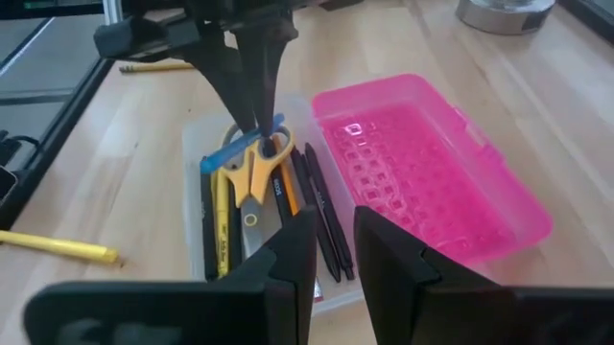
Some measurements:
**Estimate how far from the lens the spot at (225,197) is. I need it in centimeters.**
Roughly 28.4 cm from the viewpoint.

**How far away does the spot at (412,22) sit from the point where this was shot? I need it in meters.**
It's 0.495 m away.

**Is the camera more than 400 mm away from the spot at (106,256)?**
nope

